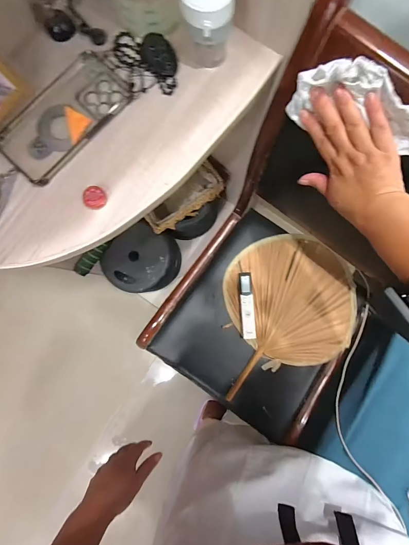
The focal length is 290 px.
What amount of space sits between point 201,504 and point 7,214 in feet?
1.834

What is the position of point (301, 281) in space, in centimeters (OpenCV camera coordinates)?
(23.4, 2.1, 67.3)

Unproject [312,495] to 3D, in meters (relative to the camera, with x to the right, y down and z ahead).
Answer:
(0.218, 0.441, 0.574)

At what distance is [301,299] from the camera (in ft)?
2.202

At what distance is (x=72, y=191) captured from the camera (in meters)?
0.365

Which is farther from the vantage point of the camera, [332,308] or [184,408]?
[184,408]

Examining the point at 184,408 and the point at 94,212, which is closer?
the point at 94,212

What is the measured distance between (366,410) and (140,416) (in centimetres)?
85.1

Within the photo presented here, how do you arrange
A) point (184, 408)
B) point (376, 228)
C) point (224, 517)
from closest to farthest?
point (376, 228) → point (224, 517) → point (184, 408)

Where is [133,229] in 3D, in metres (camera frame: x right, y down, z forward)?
(-0.196, -0.124, 0.854)

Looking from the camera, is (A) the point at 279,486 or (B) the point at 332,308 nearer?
(A) the point at 279,486

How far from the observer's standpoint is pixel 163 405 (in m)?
1.192

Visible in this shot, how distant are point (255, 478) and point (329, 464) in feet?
0.560

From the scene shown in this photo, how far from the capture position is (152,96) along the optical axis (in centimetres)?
36.8

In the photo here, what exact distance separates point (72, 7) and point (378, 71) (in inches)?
15.02

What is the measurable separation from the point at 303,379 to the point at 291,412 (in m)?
0.078

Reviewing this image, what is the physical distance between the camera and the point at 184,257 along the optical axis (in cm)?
107.3

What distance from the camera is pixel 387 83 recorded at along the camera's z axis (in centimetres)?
27.4

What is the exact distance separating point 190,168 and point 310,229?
1.423 ft

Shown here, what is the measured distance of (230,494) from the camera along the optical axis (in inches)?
21.49

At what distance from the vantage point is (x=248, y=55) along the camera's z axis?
36.1 centimetres

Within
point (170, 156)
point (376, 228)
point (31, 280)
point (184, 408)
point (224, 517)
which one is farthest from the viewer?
point (31, 280)

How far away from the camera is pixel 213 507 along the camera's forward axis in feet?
1.726
